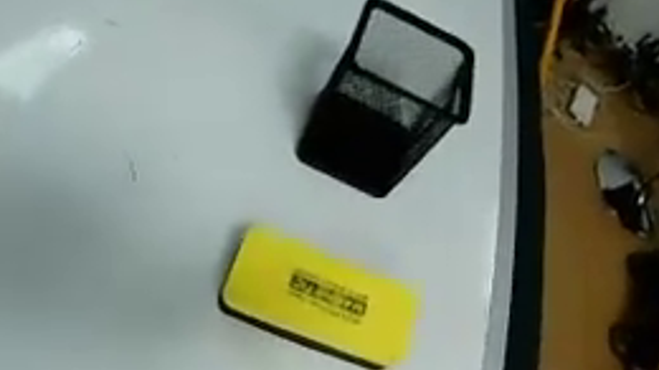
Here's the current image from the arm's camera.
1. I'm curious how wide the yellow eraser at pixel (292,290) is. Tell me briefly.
Around 51 mm, I'd say.
